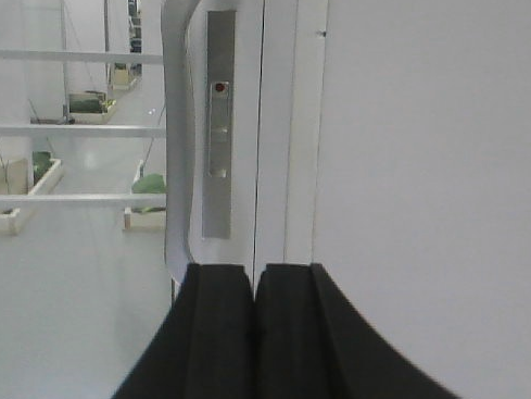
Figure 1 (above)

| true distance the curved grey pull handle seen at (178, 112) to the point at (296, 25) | 0.142 m |
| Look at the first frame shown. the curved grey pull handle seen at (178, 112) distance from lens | 0.456 m |
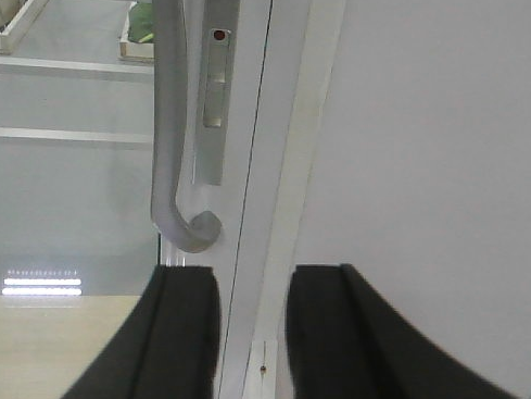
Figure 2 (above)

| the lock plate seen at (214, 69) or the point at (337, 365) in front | The point at (337, 365) |
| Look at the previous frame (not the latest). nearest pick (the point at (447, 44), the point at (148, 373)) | The point at (148, 373) |
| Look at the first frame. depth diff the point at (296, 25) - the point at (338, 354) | 0.411 m |
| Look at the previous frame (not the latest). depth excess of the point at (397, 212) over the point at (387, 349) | 0.481 m |
